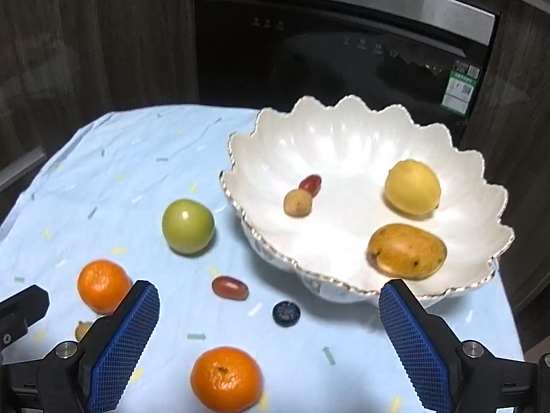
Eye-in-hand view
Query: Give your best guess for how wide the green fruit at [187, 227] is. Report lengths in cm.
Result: around 4.8 centimetres
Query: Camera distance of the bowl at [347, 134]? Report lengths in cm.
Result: around 38.7 centimetres
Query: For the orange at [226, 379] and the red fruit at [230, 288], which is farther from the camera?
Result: the red fruit
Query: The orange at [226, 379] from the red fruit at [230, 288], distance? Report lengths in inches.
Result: around 3.4 inches
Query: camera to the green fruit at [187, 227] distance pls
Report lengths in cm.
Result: around 26.7 centimetres
